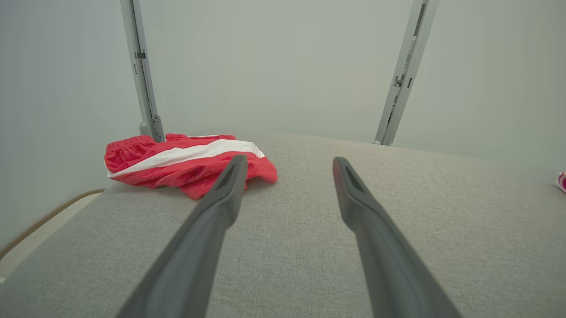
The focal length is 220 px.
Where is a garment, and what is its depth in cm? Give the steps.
Pixel: (181, 158)
Edges: (106, 165), (275, 168)
Size in pixels = √((275 - 106)² + (168 - 165)²) = 169 px
Real size ≈ 25.2 cm
Depth = focal length × real size / size in pixels = 220 × 25.2 / 169 = 32.8 cm
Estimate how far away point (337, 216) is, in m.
0.298
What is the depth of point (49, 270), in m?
0.219
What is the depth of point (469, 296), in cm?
21.6
